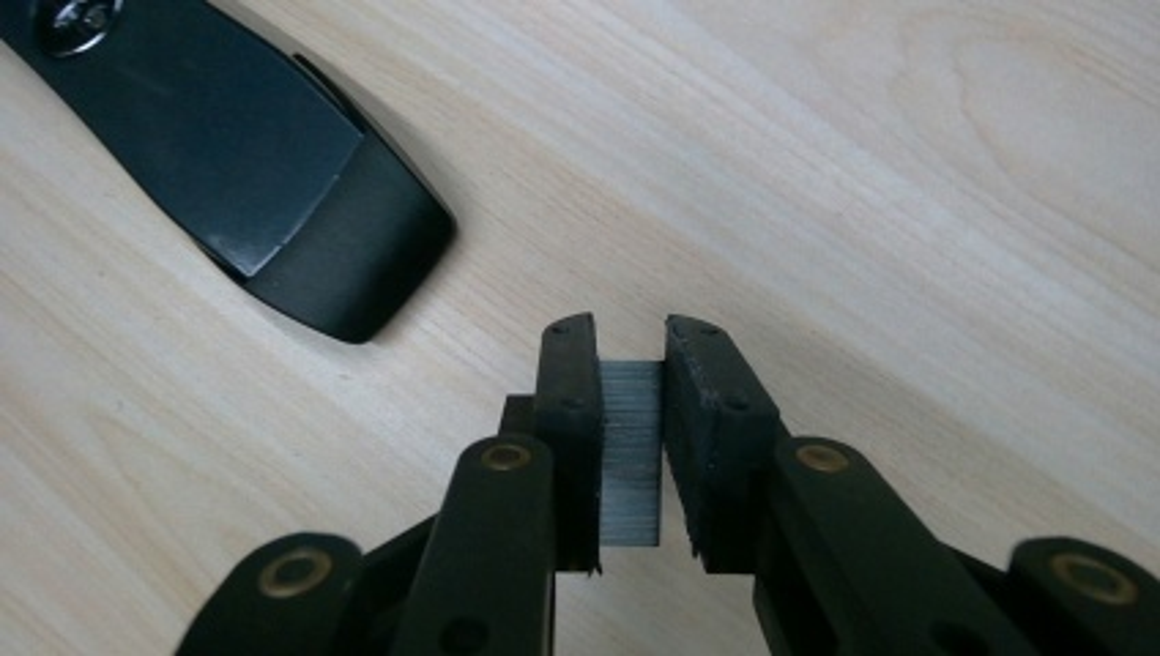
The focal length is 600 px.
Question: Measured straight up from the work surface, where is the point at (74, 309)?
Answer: 0 centimeters

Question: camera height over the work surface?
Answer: 14 centimeters

